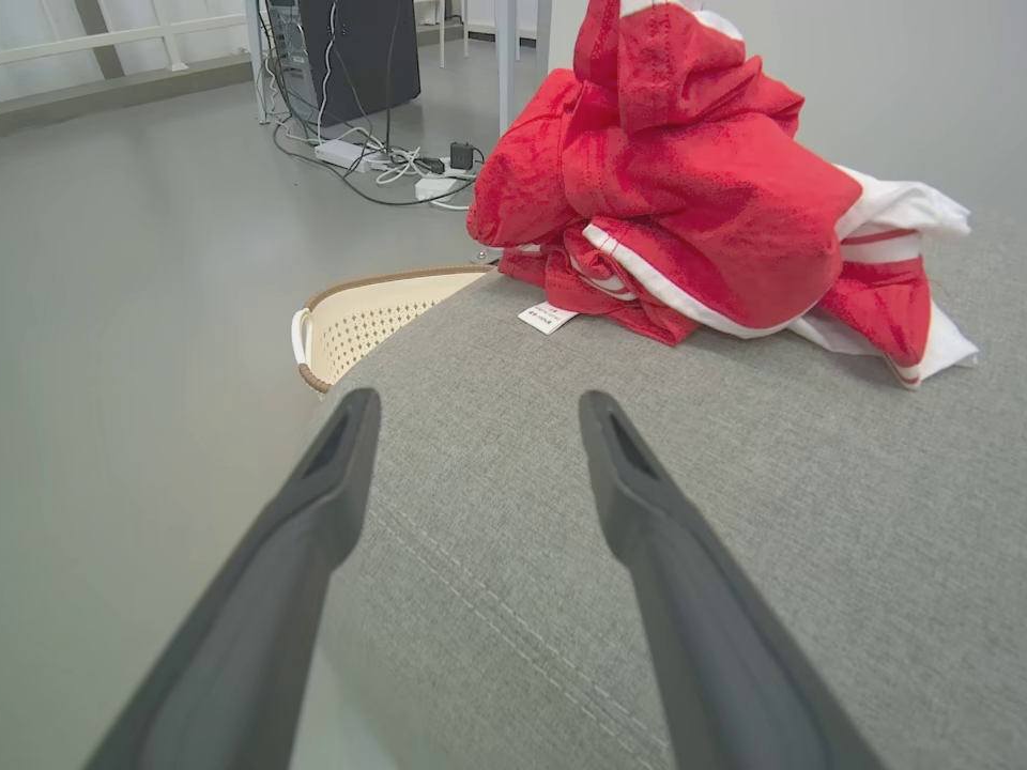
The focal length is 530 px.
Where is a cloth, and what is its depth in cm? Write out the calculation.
Location: (661, 210)
Endpoints: (536, 95), (950, 365)
Size in the image = √((950 − 536)² + (365 − 95)²) = 494 px
Physical size ≈ 23.1 cm
Distance from the camera = focal length × physical size / size in the image = 530 × 23.1 / 494 = 24.8 cm
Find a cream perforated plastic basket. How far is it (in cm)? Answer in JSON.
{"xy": [348, 319], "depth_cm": 78.2}
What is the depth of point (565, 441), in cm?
21.9
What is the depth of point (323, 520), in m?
0.08
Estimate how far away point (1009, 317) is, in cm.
24.6
